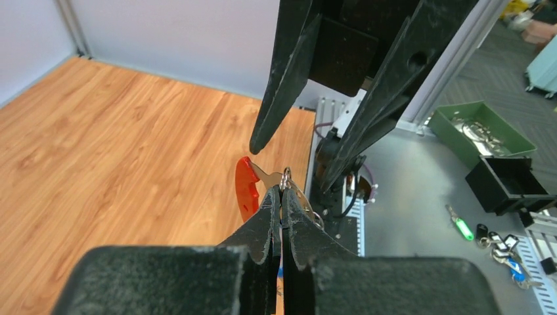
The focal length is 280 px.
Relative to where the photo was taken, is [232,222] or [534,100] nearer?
[232,222]

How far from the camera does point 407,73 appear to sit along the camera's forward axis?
0.455 ft

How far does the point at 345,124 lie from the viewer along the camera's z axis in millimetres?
504

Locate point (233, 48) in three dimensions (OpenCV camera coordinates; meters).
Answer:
(-0.138, -0.307, 0.775)

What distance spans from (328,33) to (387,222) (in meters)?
0.506

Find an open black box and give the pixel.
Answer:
(506, 187)

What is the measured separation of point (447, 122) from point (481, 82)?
9.050 feet

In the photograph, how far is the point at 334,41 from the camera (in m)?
0.173

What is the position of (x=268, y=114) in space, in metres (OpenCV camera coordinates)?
(-0.008, -0.026, 0.159)

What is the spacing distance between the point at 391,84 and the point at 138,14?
82.3 centimetres

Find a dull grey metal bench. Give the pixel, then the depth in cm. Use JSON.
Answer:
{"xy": [420, 197], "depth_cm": 65.1}

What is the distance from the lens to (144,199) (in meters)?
0.542

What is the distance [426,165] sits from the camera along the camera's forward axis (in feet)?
2.375

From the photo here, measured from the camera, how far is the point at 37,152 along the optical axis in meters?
0.572

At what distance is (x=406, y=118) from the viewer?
0.834 meters

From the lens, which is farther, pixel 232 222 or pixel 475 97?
pixel 475 97

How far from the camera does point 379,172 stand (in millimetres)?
683

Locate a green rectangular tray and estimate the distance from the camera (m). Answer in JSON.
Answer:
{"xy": [460, 147], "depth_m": 0.745}

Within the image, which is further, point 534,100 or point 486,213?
point 534,100

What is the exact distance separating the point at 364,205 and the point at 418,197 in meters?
0.143
